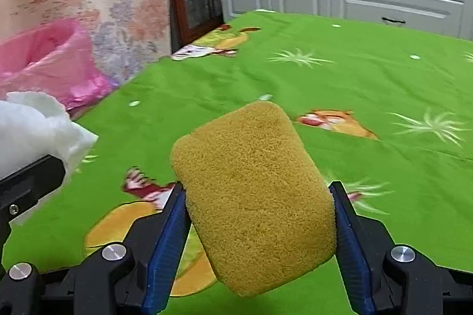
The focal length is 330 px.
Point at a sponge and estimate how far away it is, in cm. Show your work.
Location: (257, 199)
Edges: (194, 226), (318, 171)
Span in the image = √((318 − 194)² + (226 − 171)²) = 136 px
True span ≈ 4.6 cm
Distance = focal length × true span / span in the image = 330 × 4.6 / 136 = 11.2 cm
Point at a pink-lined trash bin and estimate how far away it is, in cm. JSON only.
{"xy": [50, 57], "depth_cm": 28.6}
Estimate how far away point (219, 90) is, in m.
0.342
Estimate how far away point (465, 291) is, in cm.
6.1
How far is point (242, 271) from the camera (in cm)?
9.5
